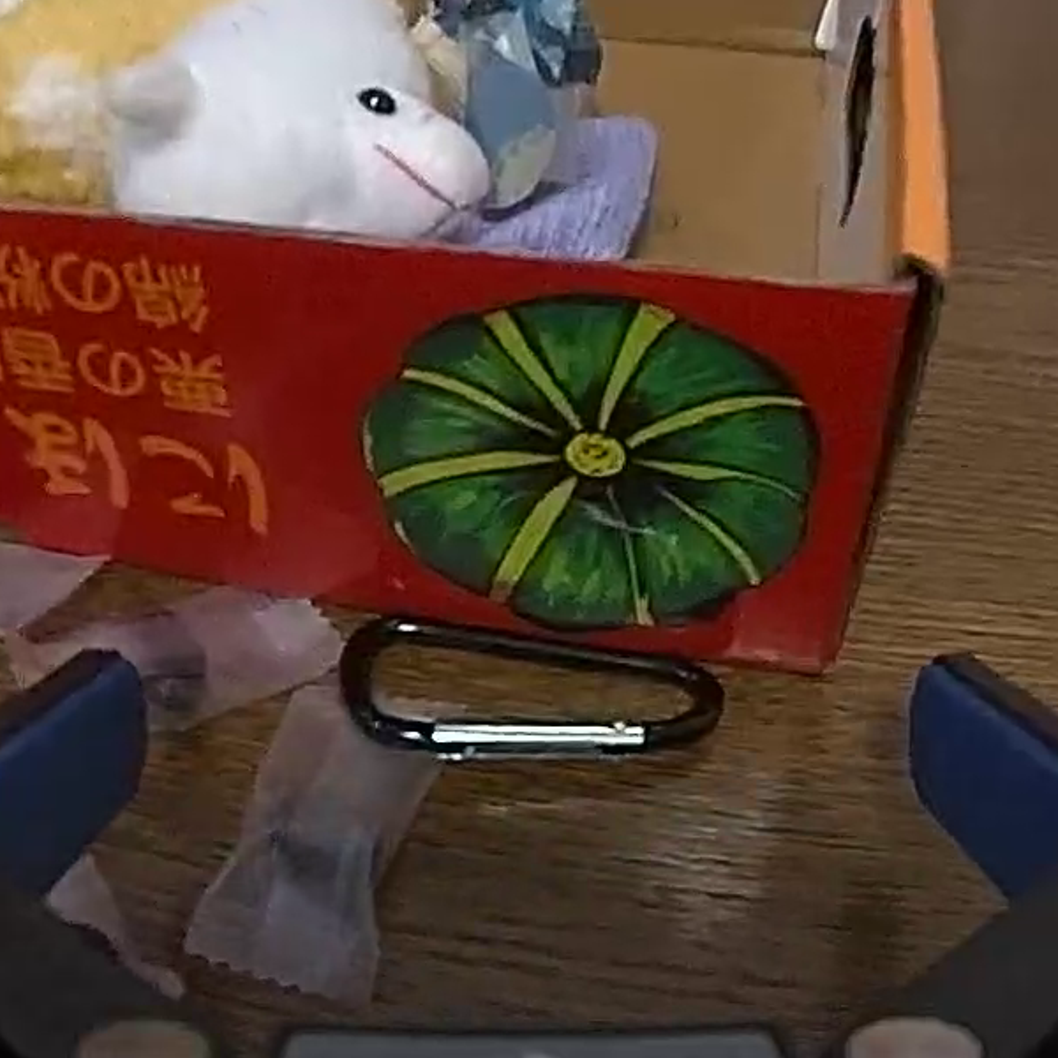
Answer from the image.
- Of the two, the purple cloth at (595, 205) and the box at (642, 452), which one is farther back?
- The purple cloth
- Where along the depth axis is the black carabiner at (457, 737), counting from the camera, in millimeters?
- Approximately 180 mm
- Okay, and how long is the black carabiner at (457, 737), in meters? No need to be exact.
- Approximately 0.05 m
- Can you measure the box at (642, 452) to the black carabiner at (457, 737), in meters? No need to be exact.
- Approximately 0.05 m
